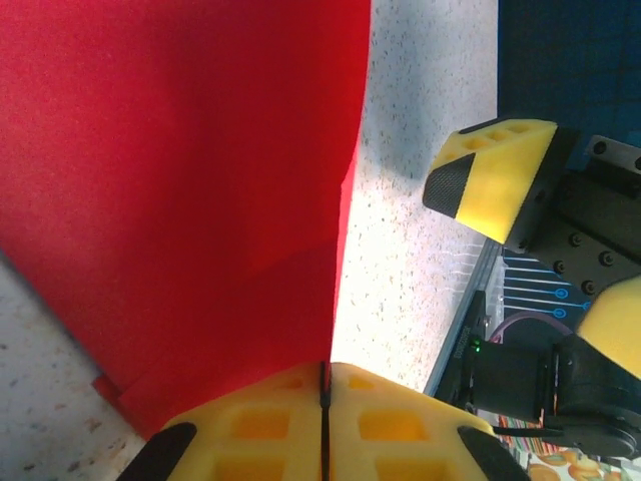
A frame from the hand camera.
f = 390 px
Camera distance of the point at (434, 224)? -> 271 mm
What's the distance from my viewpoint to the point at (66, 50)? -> 65 mm
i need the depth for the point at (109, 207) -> 73 mm
